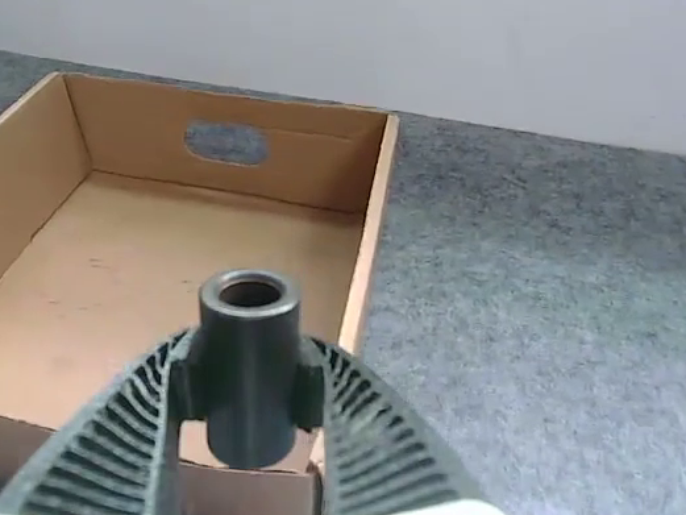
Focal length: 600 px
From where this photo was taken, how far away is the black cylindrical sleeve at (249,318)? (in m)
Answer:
Somewhere near 0.104 m.
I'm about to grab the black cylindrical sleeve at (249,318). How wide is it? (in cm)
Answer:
Just about 1.8 cm.
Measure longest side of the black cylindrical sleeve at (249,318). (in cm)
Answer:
I'd guess 3.8 cm.
